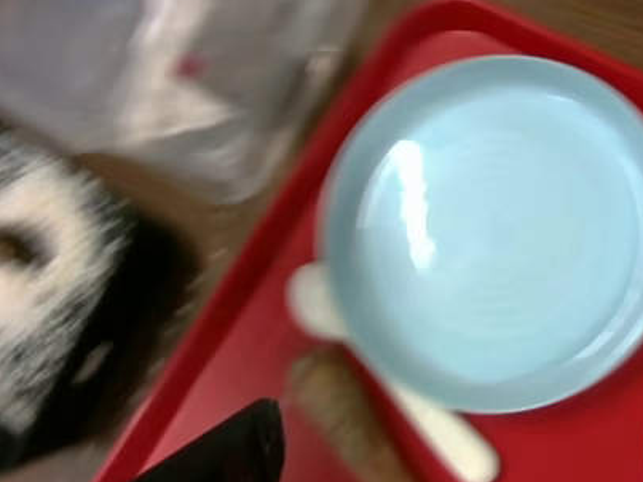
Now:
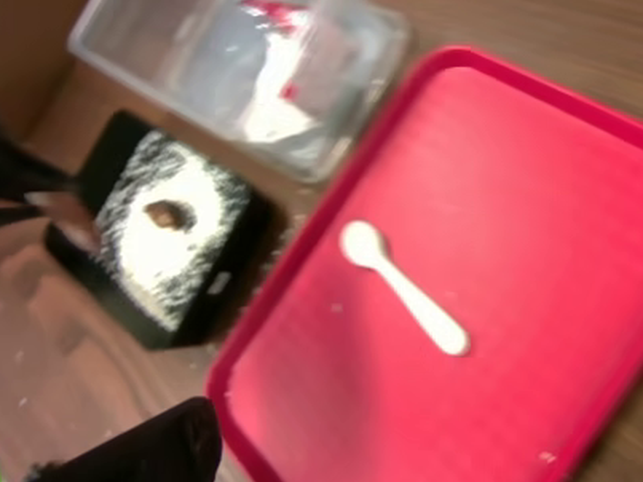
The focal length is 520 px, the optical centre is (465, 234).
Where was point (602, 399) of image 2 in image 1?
out of view
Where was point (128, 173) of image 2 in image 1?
out of view
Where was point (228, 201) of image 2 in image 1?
[100, 228]
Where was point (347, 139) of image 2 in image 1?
[286, 134]
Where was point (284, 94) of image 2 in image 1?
[181, 69]
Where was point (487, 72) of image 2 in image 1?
[502, 40]
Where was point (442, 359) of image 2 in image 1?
out of view
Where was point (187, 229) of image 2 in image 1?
[37, 268]
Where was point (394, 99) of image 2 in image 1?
[357, 77]
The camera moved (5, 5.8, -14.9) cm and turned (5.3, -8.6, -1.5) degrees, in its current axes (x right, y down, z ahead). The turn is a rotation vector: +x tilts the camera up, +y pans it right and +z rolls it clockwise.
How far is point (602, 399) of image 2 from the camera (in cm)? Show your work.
Same point in image 1: out of view, so can't triangulate
Depth by eye ≈ 34.3 cm
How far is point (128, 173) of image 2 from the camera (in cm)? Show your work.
Same point in image 1: out of view, so can't triangulate
Depth by eye ≈ 61.5 cm
